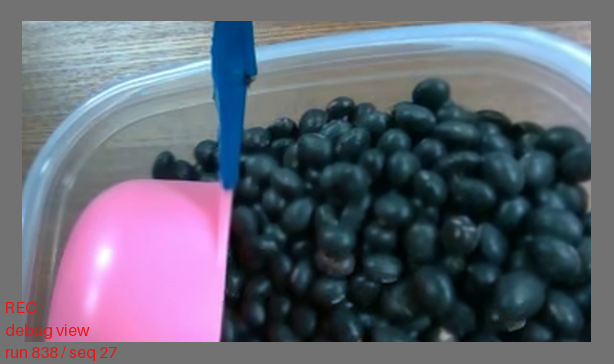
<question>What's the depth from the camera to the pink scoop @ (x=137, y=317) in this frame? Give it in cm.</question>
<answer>10.6 centimetres</answer>
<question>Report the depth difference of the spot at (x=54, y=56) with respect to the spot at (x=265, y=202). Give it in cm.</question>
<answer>10.2 centimetres</answer>
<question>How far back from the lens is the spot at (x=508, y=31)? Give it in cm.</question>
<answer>13.5 centimetres</answer>
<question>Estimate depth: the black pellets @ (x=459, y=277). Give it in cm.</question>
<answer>12.9 centimetres</answer>
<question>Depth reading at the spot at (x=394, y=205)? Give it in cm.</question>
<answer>13.4 centimetres</answer>
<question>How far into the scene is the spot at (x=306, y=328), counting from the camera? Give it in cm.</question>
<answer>13.7 centimetres</answer>
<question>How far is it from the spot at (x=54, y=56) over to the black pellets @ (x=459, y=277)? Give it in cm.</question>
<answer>22.5 centimetres</answer>
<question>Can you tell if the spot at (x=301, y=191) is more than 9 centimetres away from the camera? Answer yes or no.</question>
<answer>yes</answer>
